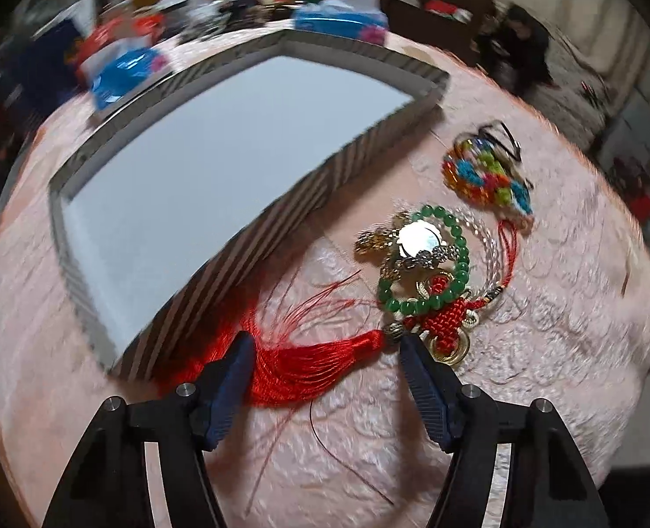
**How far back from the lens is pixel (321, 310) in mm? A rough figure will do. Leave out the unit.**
130

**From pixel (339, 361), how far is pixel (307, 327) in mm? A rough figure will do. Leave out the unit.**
22

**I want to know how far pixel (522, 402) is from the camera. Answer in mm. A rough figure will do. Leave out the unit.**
104

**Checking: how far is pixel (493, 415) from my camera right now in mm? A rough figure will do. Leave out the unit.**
59

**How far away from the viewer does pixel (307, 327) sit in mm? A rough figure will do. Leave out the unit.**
126

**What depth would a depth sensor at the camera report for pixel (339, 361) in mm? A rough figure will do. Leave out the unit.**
118

